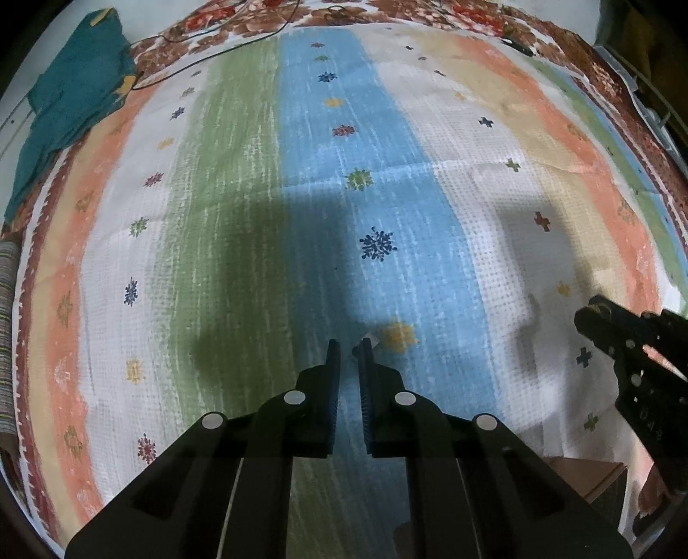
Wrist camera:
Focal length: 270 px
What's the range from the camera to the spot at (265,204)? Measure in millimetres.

180

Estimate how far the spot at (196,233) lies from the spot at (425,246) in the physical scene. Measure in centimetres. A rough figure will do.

16

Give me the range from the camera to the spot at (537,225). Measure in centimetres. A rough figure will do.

17

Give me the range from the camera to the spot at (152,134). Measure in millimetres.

217

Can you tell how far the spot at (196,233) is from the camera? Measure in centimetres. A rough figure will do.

17

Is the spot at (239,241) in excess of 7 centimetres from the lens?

yes

